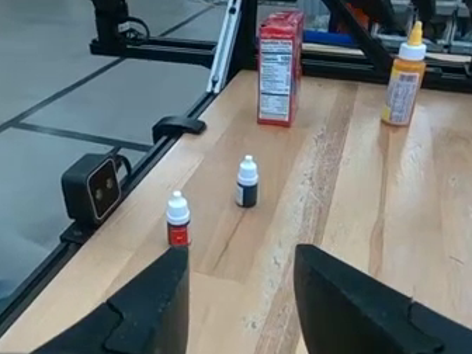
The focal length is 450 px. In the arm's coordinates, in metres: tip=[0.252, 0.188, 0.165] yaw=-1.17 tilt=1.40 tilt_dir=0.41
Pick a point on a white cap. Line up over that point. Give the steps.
White cap: pixel (176, 210)
Going straight down, the gripper lands: below the image
Error right in the image ≈ -0.034 m
Error up in the image ≈ 0.213 m
Image right, in the arm's axes = (cos(yaw), sin(yaw)) = (cos(-1.17), sin(-1.17)) = (0.390, -0.921)
Image up, in the arm's axes = (-sin(yaw), cos(yaw)) = (0.921, 0.390)
Move = error right * image right + error up * image up = -0.034 * (0.390, -0.921) + 0.213 * (0.921, 0.390) = (0.183, 0.114) m
Goal = tip + move = (0.252, 0.188) + (0.183, 0.114) = (0.435, 0.302) m
Distance to move = sqrt(0.183^2 + 0.114^2) = 0.216 m
Already lined up (within 0.02 m)? 0.216 >= 0.02, so no
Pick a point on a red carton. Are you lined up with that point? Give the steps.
Red carton: pixel (283, 25)
Going straight down, the gripper lands: below the image
Error right in the image ≈ 0.085 m
Error up in the image ≈ 0.435 m
Image right, in the arm's axes = (cos(yaw), sin(yaw)) = (cos(-1.17), sin(-1.17)) = (0.390, -0.921)
Image up, in the arm's axes = (-sin(yaw), cos(yaw)) = (0.921, 0.390)
Move = error right * image right + error up * image up = 0.085 * (0.390, -0.921) + 0.435 * (0.921, 0.390) = (0.434, 0.091) m
Goal = tip + move = (0.252, 0.188) + (0.434, 0.091) = (0.686, 0.279) m
Distance to move = sqrt(0.434^2 + 0.091^2) = 0.443 m
Lined up (within 0.02 m)? 0.443 >= 0.02, so no
